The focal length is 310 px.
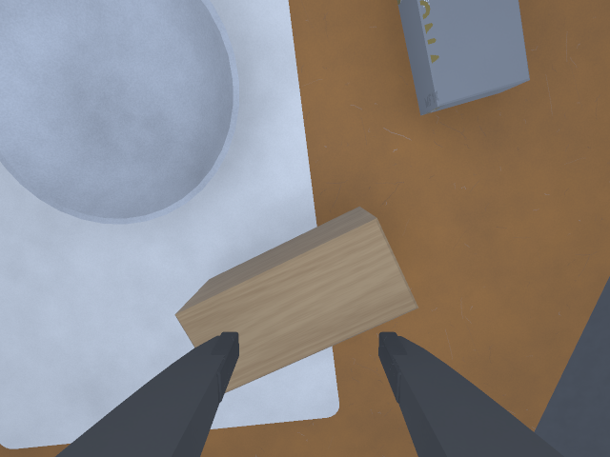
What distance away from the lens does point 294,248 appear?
0.505 ft

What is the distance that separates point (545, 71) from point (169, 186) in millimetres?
212

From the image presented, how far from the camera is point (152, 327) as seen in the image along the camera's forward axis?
0.639ft

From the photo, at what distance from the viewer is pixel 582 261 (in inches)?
7.20

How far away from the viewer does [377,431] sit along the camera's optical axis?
0.675 ft

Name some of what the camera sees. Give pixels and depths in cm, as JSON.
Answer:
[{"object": "box", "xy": [462, 49], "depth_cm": 14.1}, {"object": "block", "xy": [301, 296], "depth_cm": 13.6}]

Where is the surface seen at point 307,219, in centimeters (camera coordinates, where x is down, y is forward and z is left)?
(-0.5, 18.1, -0.1)

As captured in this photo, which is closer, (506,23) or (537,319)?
(506,23)

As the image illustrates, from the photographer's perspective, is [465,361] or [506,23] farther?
[465,361]

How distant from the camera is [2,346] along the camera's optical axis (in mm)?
199

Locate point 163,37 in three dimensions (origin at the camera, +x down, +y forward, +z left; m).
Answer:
(-0.100, 0.160, 0.074)

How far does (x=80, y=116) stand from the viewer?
0.554 ft

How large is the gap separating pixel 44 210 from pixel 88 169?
0.04 m

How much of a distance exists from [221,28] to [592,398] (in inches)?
62.31

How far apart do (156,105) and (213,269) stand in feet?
0.32

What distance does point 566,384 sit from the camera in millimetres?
1082

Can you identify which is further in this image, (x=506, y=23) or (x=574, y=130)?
(x=574, y=130)

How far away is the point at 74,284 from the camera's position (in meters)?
0.19
